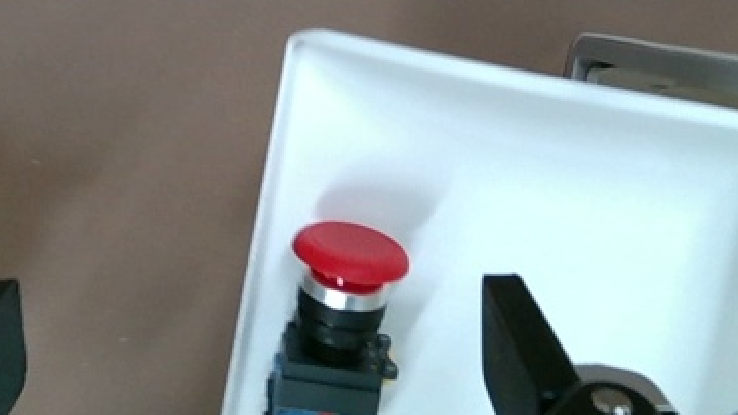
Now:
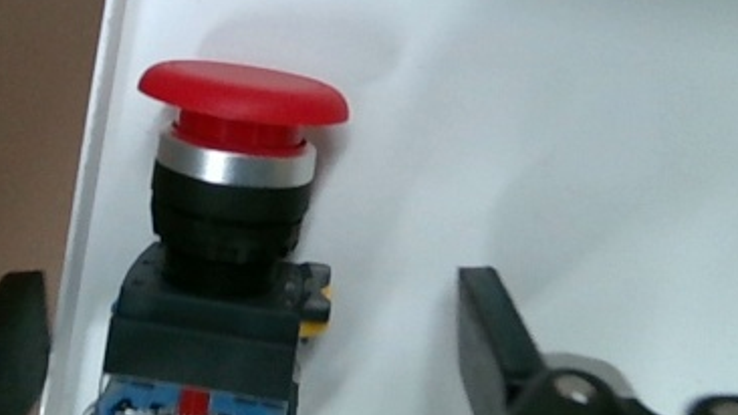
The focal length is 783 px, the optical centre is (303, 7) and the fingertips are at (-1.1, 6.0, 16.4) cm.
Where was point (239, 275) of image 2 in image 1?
[346, 353]
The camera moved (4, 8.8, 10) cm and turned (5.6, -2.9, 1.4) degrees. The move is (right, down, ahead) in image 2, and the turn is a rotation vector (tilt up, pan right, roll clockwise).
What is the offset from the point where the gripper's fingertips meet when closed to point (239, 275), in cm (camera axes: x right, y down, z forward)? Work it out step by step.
Same point in image 1: (346, 353)
Lens distortion: small
Corrected for the turn = (346, 353) rotated by (-5.6, 2.9, -1.4) degrees = (399, 449)
Shift in y = 449 - 275 = 174 px
Pixels from centre = 449 - 7 = 442 px
Depth = (focal length * move down - pixels from centre * move ahead) / shift = (783 * 8.8 - 442 * 10) / 174 = (6890.4 - 4420) / 174 = 2470.4 / 174 = 14.2 cm
Right of the camera = (x - centre x) * depth / focal length = (239 - 303) * 14.2 / 783 = -1.2 cm
Down from the camera = (y - centre y) * depth / focal length = (275 - 7) * 14.2 / 783 = 4.9 cm
Offset = (right, down, depth) - fingertips = (-1.2, 4.9, 14.2) - (-1.1, 6.0, 16.4) = (-0.1, -1.1, -2.2) cm
Between the fingers? maybe
